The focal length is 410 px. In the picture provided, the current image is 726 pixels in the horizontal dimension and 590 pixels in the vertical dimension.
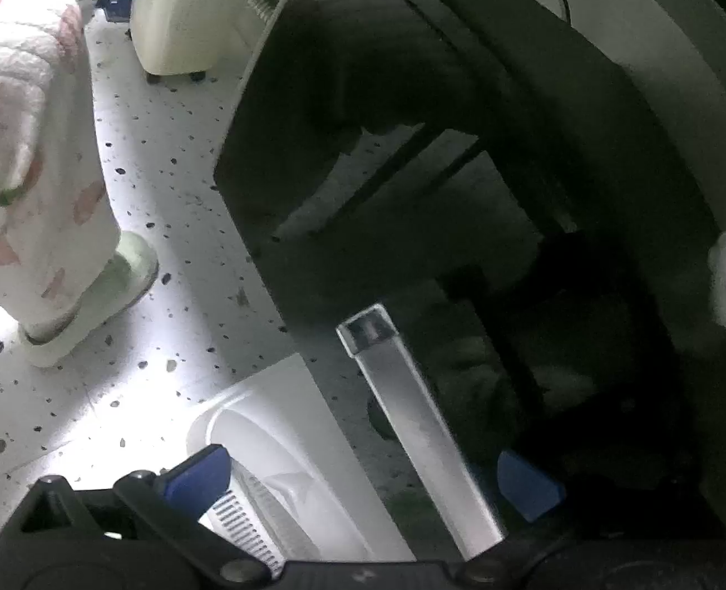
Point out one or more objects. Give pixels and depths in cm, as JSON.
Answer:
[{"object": "handle", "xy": [416, 427], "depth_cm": 15.6}]

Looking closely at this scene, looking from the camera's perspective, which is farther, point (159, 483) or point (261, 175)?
point (261, 175)

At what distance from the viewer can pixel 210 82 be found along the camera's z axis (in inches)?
34.29

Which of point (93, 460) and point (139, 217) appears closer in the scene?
point (93, 460)

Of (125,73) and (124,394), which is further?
(125,73)

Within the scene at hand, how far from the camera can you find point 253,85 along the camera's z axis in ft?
0.69

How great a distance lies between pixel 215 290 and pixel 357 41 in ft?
2.00

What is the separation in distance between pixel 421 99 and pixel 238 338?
0.61 metres

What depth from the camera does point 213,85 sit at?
0.87m

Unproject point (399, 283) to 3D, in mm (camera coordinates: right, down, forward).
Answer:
(15, -5, 172)

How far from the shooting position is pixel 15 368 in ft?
1.51

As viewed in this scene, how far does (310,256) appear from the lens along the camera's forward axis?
0.726 feet

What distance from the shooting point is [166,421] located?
1.849 ft

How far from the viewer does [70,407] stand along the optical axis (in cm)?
48.7

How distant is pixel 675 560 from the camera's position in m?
0.04

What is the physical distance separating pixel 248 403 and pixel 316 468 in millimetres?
99

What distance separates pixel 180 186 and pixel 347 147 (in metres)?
0.67

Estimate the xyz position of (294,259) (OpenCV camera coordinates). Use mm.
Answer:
(-39, -21, 236)
